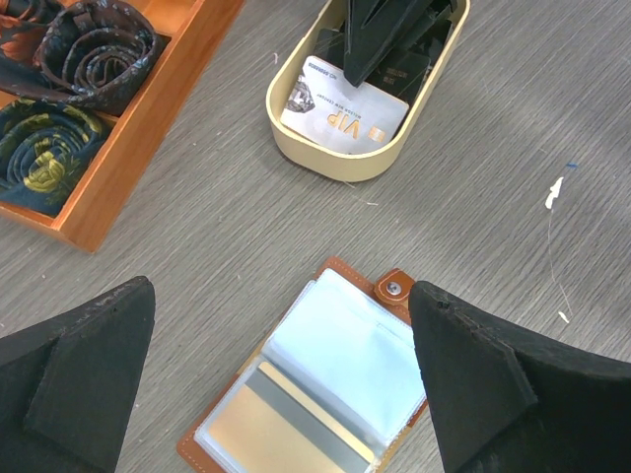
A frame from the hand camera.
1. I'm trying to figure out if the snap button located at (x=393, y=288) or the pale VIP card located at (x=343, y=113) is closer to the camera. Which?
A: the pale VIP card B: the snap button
B
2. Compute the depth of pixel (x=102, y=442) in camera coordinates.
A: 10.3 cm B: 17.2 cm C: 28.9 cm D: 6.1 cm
A
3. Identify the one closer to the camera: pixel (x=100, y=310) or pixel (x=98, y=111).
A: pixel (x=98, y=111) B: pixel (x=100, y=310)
B
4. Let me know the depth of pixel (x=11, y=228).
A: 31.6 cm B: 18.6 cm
A
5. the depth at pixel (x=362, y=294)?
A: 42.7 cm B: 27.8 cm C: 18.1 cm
B
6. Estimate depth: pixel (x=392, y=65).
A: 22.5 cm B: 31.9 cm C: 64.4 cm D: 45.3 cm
B
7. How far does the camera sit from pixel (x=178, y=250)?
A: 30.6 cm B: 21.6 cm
A
